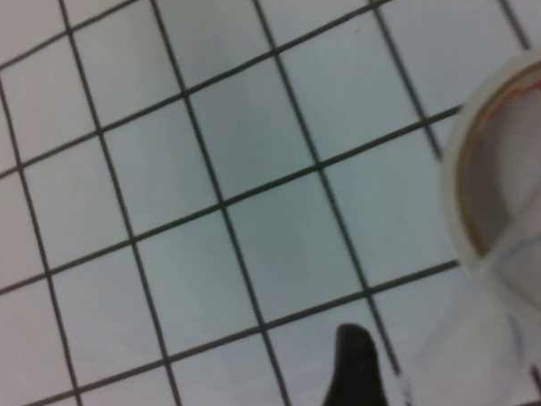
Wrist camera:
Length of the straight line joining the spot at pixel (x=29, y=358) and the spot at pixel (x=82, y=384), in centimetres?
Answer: 2.8 centimetres.
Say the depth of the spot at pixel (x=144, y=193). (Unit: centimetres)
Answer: 22.5 centimetres.
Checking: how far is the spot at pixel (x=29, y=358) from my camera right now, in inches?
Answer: 9.1 inches.
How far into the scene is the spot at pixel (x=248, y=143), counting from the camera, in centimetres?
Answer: 21.6 centimetres.
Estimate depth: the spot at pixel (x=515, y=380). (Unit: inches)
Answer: 7.0 inches.
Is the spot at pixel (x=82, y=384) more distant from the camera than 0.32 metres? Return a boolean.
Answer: False
